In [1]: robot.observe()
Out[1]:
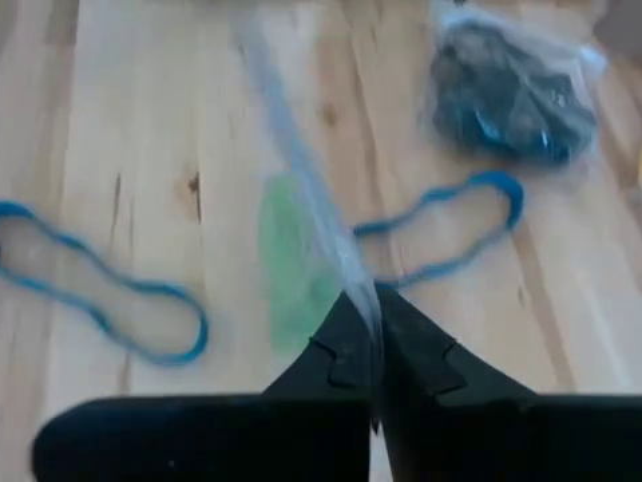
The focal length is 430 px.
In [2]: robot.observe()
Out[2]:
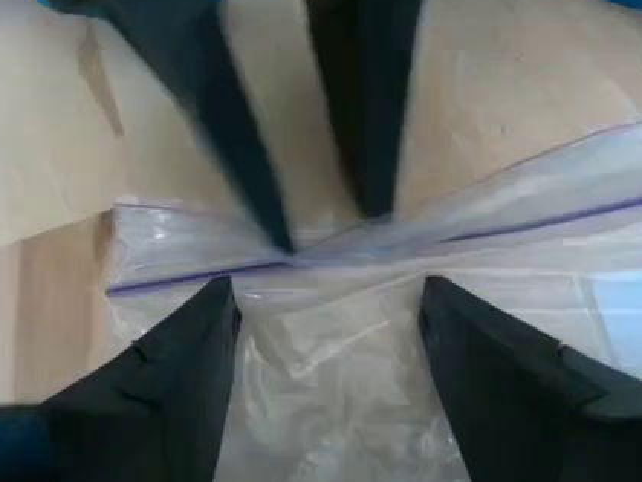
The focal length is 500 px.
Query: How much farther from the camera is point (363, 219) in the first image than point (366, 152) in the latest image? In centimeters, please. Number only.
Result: 20.5
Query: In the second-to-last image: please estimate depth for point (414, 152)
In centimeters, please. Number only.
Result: 33.4
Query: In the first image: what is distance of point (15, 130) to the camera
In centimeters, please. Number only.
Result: 30.3
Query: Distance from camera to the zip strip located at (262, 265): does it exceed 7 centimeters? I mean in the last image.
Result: yes
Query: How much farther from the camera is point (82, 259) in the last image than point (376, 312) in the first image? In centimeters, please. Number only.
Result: 2.8
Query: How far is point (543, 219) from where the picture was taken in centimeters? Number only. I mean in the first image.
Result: 32.5
